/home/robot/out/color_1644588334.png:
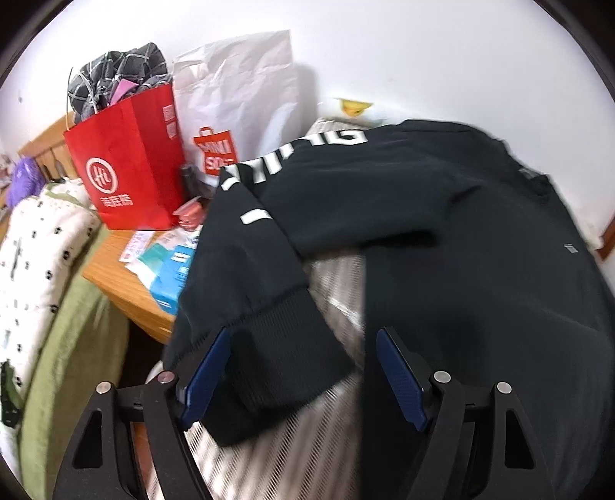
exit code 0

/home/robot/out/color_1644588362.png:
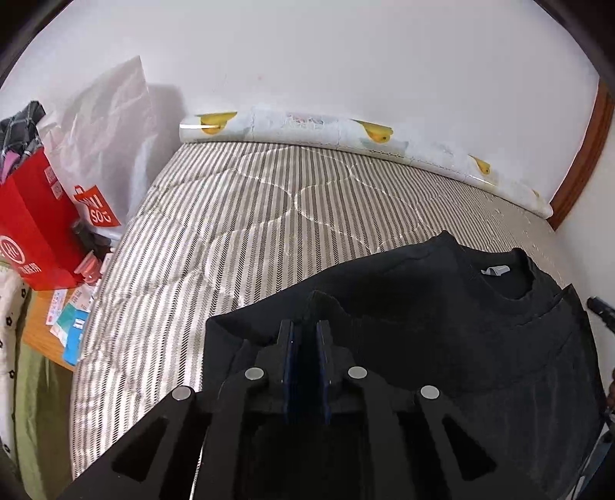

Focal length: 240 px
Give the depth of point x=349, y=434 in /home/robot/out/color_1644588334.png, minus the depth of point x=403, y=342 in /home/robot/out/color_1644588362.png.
-4.9 cm
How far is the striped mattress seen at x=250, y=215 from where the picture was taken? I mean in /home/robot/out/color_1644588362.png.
21.5 cm
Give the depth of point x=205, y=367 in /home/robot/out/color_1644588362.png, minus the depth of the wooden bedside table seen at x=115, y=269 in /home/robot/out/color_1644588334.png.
-23.1 cm
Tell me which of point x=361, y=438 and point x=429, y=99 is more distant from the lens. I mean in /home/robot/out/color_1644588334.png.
Point x=429, y=99
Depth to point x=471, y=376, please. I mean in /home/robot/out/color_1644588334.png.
10.2 cm
